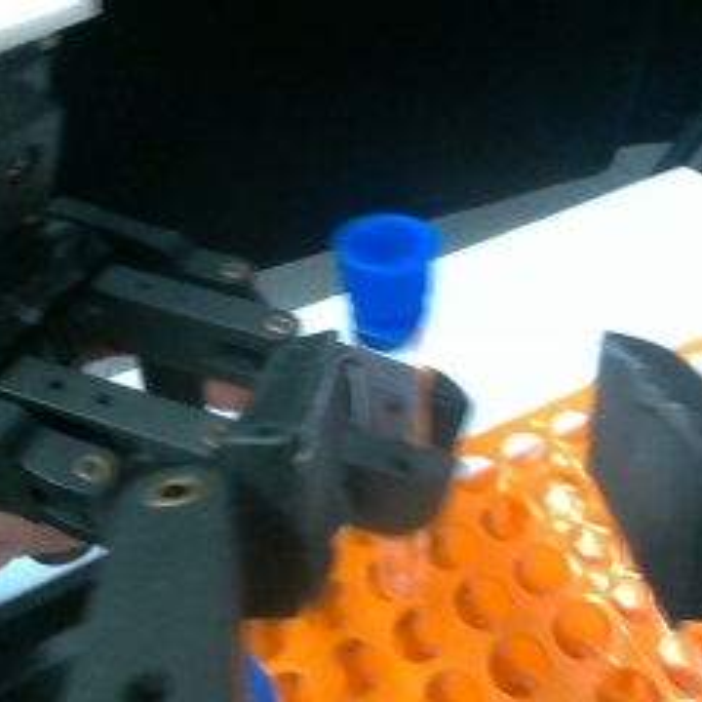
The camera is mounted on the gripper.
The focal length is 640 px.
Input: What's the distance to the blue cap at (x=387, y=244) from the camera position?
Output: 106 mm.
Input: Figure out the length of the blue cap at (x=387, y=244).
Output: 23 mm or so.
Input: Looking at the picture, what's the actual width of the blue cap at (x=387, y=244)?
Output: Roughly 14 mm.
